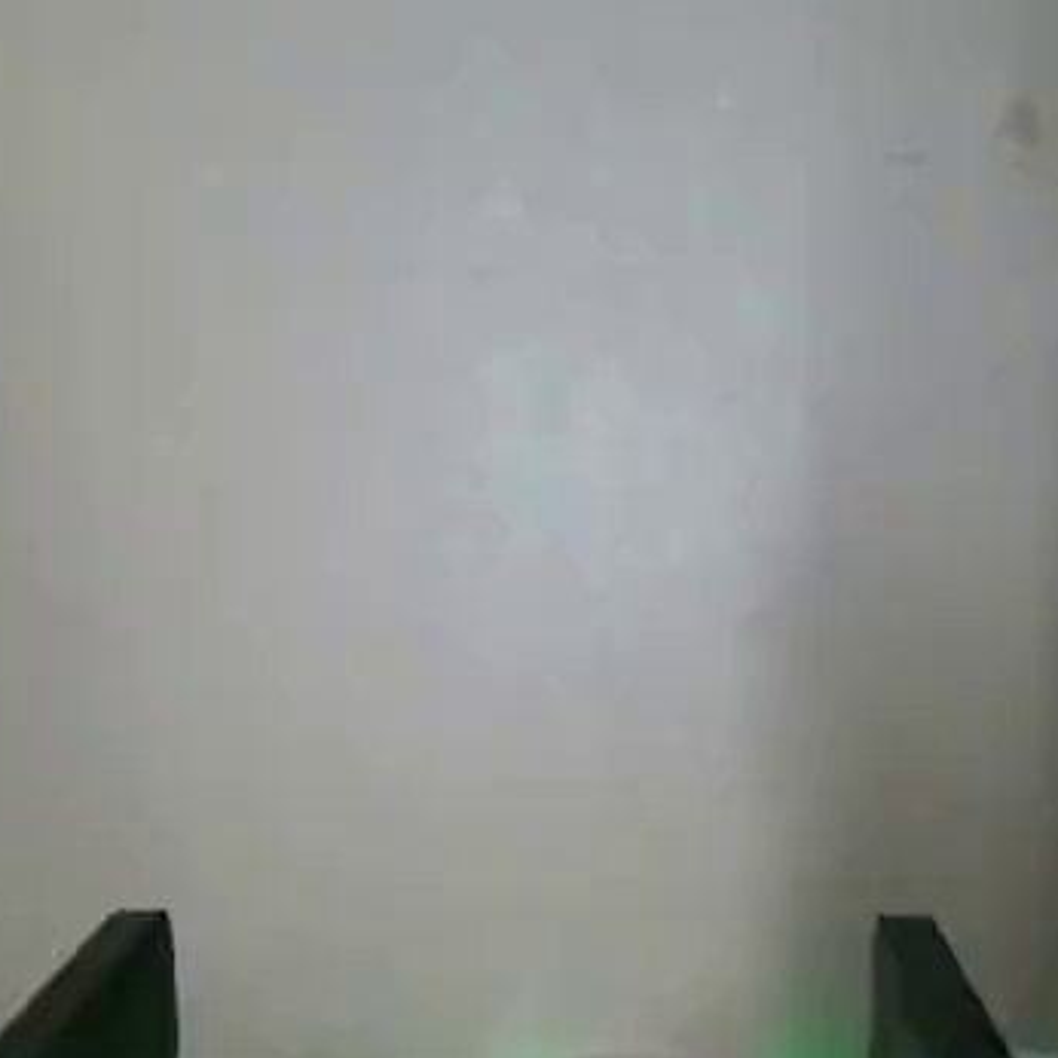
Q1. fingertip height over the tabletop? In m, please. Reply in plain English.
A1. The tips are 0.423 m up.

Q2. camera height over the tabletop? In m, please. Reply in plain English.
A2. It's 0.546 m up.

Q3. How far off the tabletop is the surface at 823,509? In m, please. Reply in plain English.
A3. It's 0.000 m up.

